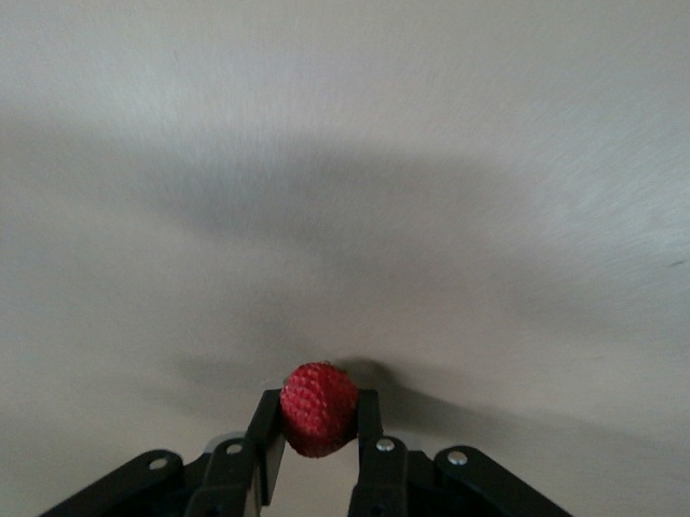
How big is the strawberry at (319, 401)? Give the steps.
Actual size ≈ 3.2 cm
Opposite edges: (319, 362), (319, 457)
Apparent size = 457 - 362 = 95 px
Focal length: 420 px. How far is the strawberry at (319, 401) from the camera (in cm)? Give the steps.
Depth = focal length × actual size / apparent size = 420 × 3.2 / 95 = 14.1 cm
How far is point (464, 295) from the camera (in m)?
0.148
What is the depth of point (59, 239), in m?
0.196
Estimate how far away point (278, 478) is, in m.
0.185
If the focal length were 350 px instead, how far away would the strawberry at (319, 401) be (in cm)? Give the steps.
Depth = focal length × actual size / apparent size = 350 × 3.2 / 95 = 11.8 cm
